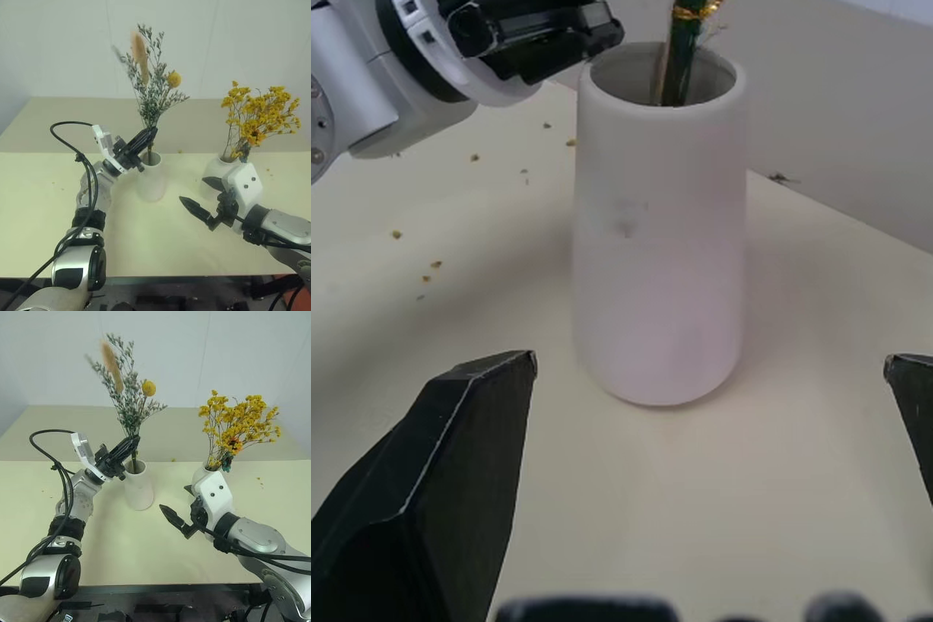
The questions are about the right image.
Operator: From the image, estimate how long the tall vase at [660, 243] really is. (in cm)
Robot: 14.9 centimetres
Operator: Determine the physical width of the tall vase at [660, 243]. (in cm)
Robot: 6.5 centimetres
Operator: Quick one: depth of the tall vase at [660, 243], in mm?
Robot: 205 millimetres
